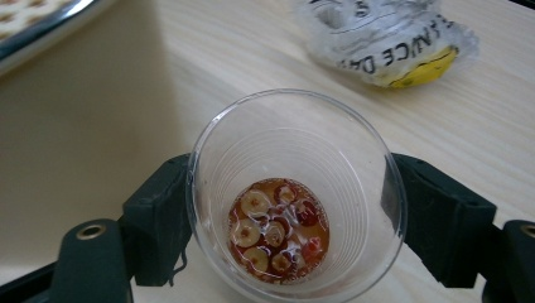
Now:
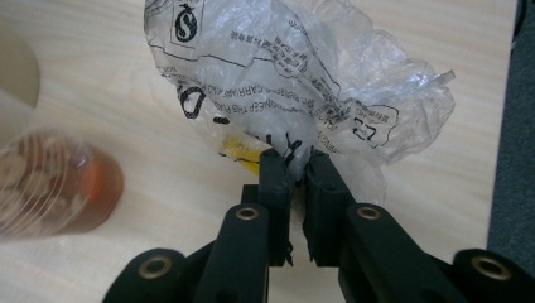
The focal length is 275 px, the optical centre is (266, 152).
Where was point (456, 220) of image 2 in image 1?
out of view
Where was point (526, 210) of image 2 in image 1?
out of view
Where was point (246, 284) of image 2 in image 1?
on the gripper
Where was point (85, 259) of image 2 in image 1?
out of view
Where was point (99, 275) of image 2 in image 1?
out of view
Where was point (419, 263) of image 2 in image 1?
on the gripper
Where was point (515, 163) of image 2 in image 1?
out of view
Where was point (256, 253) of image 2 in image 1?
on the gripper
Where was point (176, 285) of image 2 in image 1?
on the gripper
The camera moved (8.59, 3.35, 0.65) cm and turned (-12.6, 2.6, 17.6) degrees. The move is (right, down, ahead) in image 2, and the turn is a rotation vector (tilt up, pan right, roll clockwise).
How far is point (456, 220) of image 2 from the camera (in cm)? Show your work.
Same point in image 1: out of view, so can't triangulate
Depth ≈ 14.7 cm
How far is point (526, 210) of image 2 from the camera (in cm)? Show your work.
Same point in image 1: out of view, so can't triangulate
Depth ≈ 71.6 cm
